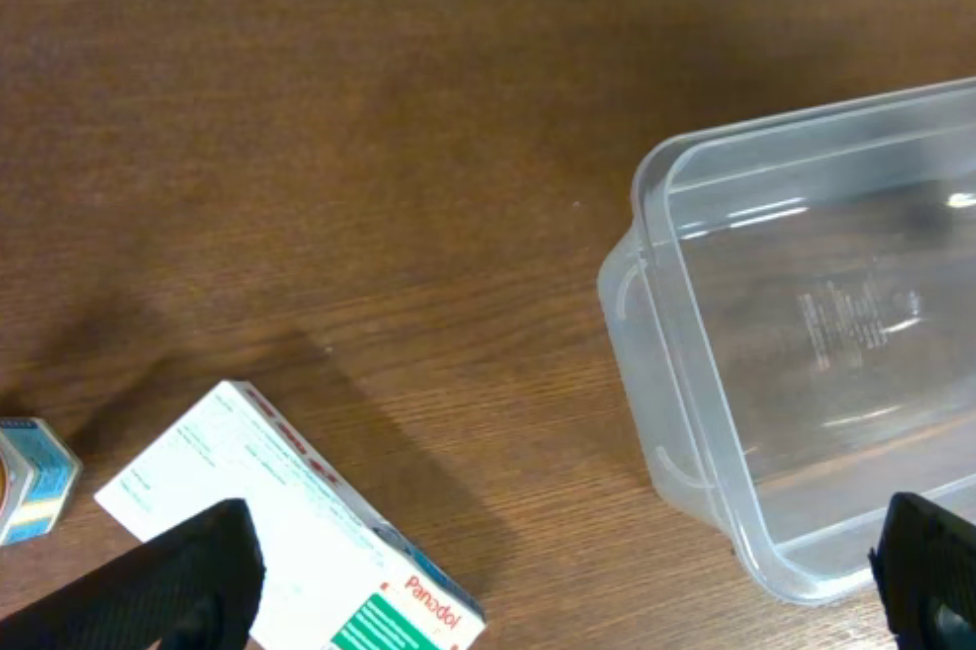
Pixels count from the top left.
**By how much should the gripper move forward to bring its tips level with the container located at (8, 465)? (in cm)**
7.3 cm

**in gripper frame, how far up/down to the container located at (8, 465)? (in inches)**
down 2.0 in

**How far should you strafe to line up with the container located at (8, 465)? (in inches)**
left 6.4 in

